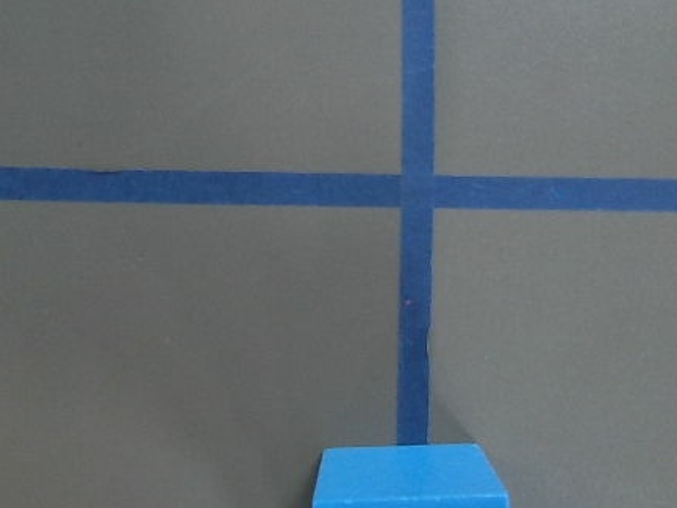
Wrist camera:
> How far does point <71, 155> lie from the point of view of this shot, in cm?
~22.4 cm
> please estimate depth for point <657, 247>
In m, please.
~0.218 m
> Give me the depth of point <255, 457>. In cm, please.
~22.2 cm
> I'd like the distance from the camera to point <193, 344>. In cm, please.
~22.3 cm
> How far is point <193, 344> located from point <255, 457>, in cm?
~4.0 cm
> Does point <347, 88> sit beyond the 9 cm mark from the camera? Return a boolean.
true
